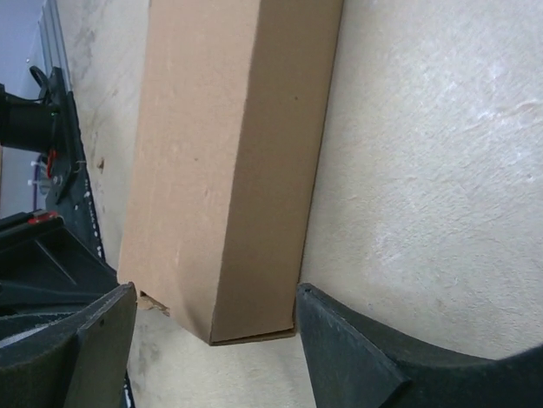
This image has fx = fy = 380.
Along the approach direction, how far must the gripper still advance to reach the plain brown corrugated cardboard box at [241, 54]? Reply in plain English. Counting only the direction the gripper points, the plain brown corrugated cardboard box at [241, 54] is ahead of the jaw tips by 5.9 centimeters.
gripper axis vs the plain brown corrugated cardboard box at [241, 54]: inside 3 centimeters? Nope
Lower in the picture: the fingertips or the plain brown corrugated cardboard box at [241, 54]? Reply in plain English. In the picture, the fingertips appear lower than the plain brown corrugated cardboard box at [241, 54].
